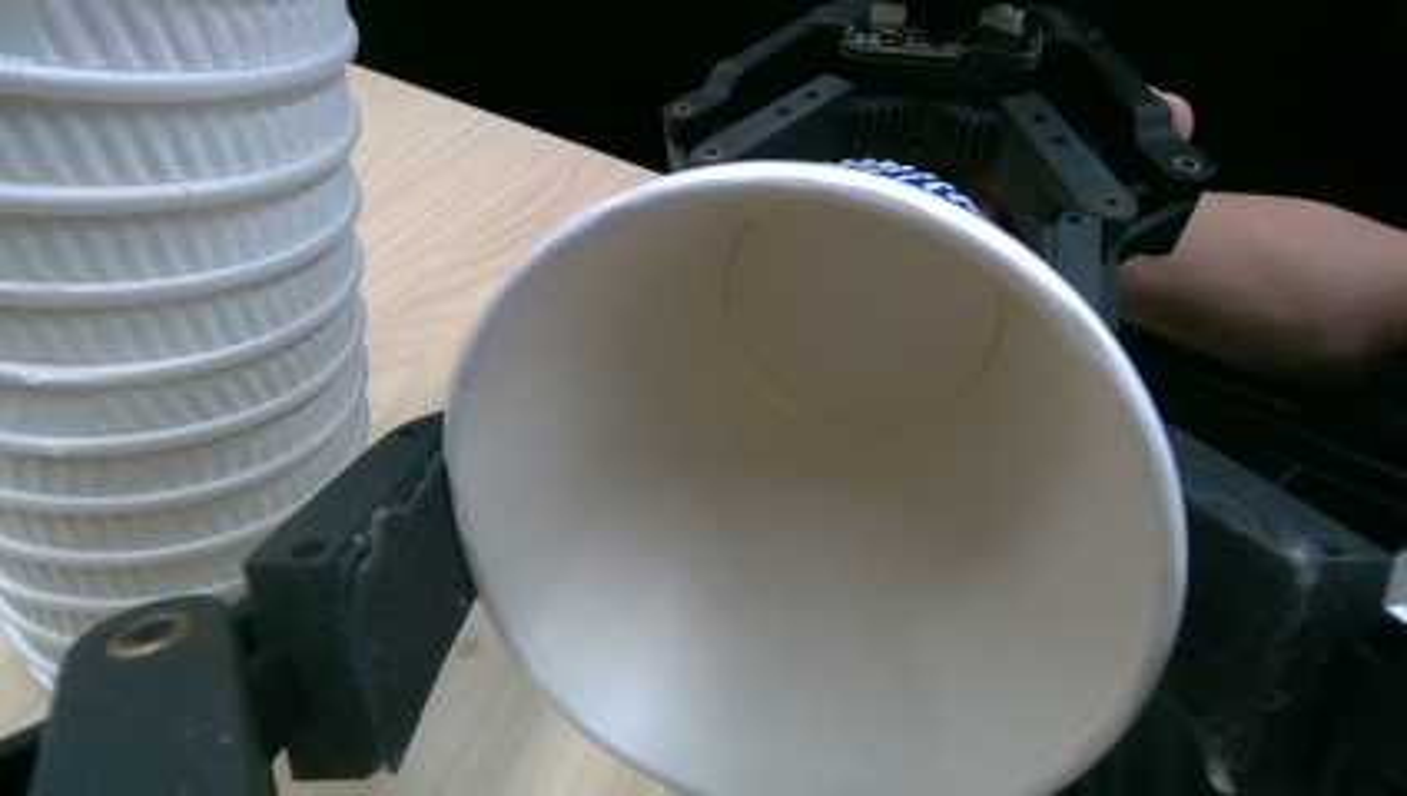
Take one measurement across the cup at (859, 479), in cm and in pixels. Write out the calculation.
Physical size ≈ 7.1 cm
Endpoints: (452, 479), (1176, 479)
Size in the image = 1176 - 452 = 724 px
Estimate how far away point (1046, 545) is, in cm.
8.1
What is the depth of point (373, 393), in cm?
27.8
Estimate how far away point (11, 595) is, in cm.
14.2
